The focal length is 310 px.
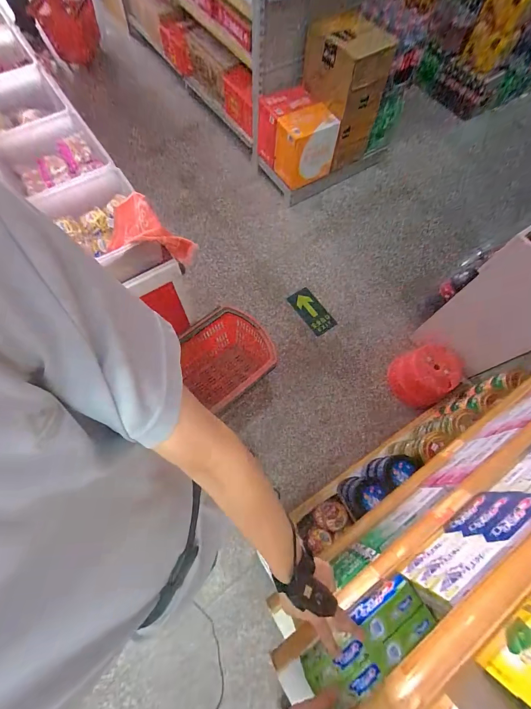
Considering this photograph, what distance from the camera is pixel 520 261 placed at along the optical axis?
115.4 cm

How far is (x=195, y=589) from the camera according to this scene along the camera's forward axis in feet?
3.932

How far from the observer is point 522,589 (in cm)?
35.0

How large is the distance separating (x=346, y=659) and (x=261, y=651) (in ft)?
3.187

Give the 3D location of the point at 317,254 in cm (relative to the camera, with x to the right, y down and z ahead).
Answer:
(31.0, -59.0, 181.2)

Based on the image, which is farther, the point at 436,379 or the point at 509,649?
the point at 436,379

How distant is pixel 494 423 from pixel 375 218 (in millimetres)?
1376

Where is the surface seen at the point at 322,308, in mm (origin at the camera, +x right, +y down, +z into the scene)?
(318, -258, 1707)

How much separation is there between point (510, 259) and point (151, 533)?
1441 millimetres

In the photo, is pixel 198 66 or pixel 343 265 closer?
pixel 343 265

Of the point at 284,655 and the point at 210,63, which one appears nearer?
the point at 284,655

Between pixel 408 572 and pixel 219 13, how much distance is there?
2868 mm

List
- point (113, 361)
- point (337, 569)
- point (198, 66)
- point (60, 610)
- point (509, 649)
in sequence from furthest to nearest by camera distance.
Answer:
point (198, 66) > point (337, 569) > point (509, 649) > point (60, 610) > point (113, 361)

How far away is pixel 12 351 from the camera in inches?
6.63

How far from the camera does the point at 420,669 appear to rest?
0.330 m

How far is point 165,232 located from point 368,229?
1415mm

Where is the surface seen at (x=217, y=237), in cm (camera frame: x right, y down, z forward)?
(-28.1, -69.0, 180.8)

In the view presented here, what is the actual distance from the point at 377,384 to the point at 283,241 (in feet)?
3.283

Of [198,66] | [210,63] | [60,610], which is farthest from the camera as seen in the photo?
[198,66]

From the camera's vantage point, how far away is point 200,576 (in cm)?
121.0

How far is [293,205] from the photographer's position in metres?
1.924

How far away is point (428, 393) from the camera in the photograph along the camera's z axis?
142.7 cm

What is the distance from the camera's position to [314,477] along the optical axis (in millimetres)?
1380
